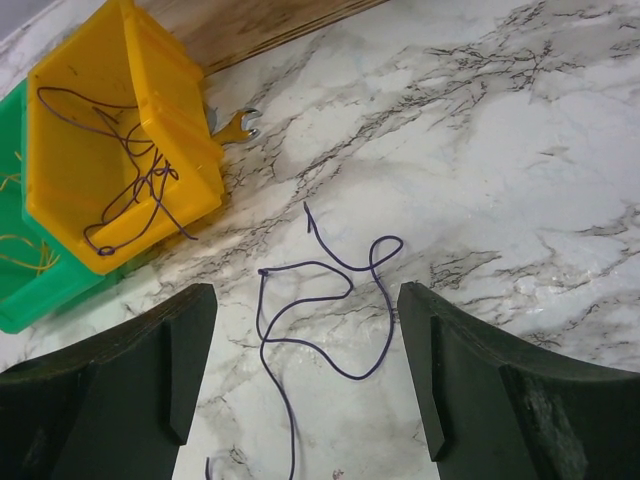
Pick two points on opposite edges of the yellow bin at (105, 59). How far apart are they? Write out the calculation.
Real span ≈ 17.5 cm
Edges: (34, 217), (200, 70)
Span in the image = √((200 - 34)² + (217 - 70)²) = 222 px
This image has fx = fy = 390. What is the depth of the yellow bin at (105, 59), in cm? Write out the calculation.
Distance = focal length × real span / span in the image = 390 × 17.5 / 222 = 30.7 cm
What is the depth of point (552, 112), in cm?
22.8
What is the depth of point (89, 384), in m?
0.070
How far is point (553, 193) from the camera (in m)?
0.216
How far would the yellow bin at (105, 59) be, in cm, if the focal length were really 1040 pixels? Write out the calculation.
Distance = focal length × real span / span in the image = 1040 × 17.5 / 222 = 82.0 cm
